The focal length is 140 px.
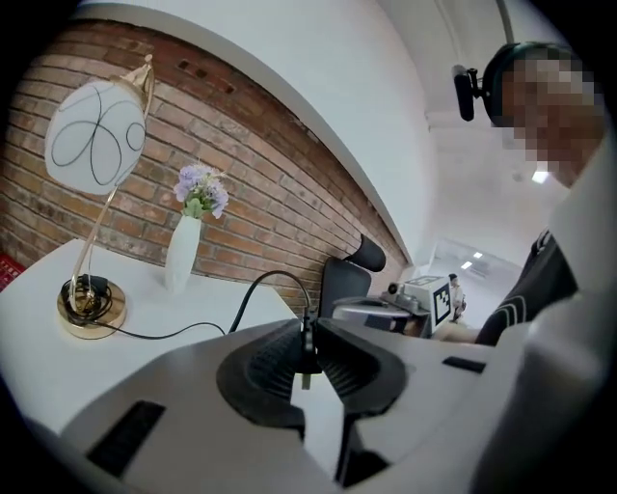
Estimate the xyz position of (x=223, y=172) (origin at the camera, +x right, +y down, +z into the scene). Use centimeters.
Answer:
(-27.5, -24.5, 40.0)

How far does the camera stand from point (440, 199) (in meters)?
2.148

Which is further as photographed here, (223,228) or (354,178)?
(354,178)

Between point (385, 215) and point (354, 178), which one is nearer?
point (354, 178)

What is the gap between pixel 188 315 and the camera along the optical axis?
27.5 cm

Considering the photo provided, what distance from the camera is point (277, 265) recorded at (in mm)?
655

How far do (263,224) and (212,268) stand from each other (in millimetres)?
256

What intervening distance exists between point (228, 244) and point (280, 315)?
0.315m

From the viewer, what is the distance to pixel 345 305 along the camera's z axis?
0.180 m

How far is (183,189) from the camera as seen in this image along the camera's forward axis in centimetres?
24.8

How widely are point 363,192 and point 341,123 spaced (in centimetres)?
44.1

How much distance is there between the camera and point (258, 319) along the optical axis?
407 millimetres

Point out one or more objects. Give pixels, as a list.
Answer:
- white shade (95, 132)

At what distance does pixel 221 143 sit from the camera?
1.184ft

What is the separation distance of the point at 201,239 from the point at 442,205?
134.80 inches

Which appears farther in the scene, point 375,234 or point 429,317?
point 375,234

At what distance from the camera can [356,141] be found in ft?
1.699

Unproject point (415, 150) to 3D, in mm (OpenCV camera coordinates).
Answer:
(917, -836, 948)
